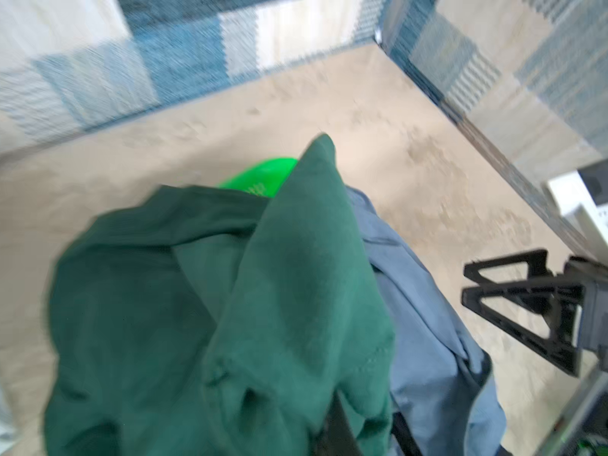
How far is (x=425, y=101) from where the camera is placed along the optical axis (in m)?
0.560

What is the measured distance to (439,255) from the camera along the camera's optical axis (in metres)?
0.424

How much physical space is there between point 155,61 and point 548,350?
0.593m

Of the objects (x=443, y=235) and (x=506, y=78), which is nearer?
(x=443, y=235)

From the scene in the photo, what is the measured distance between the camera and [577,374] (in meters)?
0.180

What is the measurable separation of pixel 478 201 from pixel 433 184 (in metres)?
0.089

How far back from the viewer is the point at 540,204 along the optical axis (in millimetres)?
503

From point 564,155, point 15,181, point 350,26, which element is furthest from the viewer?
point 350,26

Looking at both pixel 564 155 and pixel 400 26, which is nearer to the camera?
pixel 564 155

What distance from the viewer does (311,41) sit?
0.552 metres

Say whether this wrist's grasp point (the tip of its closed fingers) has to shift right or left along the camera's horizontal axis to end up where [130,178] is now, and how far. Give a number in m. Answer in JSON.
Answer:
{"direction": "left", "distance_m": 0.271}

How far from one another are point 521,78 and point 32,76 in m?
0.799

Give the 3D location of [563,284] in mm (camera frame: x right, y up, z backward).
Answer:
(184, -37, -183)

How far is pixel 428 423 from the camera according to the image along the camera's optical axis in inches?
9.42

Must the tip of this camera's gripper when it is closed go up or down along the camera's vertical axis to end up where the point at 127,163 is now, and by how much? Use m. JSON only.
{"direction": "up", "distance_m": 0.146}

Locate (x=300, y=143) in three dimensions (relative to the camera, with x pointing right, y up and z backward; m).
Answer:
(-0.008, 0.148, -0.468)

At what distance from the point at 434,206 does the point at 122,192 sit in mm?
518

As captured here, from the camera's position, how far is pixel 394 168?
1.569ft

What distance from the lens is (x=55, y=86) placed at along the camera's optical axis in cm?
36.8

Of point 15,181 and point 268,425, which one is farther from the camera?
point 15,181

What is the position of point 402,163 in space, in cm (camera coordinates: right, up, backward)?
(18.8, 11.6, -48.5)

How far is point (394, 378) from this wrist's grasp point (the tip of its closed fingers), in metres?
0.205

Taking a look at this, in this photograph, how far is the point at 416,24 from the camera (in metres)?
0.586

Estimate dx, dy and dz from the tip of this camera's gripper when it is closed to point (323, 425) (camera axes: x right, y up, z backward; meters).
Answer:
(0.006, 0.002, 0.030)

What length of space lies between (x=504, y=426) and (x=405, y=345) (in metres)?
0.096

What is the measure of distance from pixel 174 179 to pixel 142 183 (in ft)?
0.153

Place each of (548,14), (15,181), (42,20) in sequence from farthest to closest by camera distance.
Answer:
1. (548,14)
2. (15,181)
3. (42,20)
